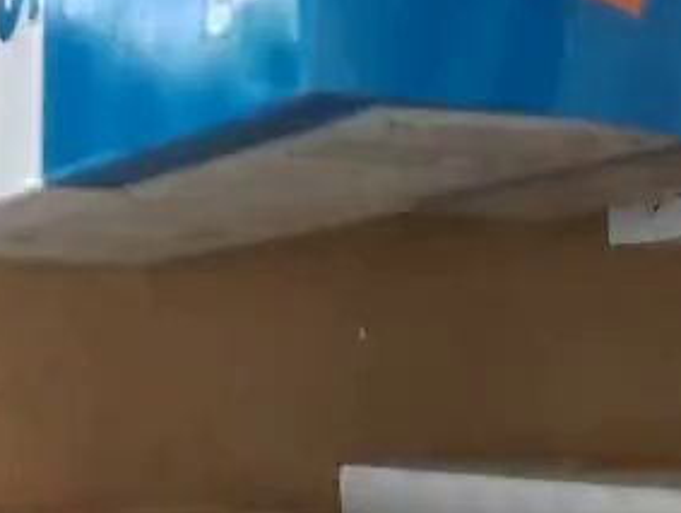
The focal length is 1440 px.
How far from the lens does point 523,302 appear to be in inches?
16.64

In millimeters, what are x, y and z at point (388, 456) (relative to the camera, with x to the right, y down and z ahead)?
(13, 53, 395)

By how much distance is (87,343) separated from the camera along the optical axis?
0.35 m

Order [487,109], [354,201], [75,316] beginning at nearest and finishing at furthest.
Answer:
[487,109]
[354,201]
[75,316]

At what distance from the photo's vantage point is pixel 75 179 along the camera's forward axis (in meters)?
0.21

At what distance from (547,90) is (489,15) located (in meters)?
0.01

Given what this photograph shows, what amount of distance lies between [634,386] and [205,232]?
200 millimetres

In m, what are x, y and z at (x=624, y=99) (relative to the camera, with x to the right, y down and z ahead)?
(0.031, -0.017, 0.160)

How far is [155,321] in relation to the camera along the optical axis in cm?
36.2

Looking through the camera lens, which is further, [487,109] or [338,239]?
[338,239]

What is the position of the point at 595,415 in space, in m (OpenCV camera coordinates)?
(0.073, 0.046, 0.431)

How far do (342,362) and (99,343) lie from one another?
7.0 cm

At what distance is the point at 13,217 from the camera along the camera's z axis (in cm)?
25.2

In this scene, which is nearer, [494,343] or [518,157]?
[518,157]

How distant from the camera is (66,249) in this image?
12.32 inches

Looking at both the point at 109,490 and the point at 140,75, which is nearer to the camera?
the point at 140,75

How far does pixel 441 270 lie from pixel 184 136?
0.24 m

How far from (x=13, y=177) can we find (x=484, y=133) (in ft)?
0.29

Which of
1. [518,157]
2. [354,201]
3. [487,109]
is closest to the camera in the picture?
[487,109]

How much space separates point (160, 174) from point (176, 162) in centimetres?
1.1

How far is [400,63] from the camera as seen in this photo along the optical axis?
5.84 inches

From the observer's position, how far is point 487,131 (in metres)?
0.17

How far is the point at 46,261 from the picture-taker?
343 millimetres
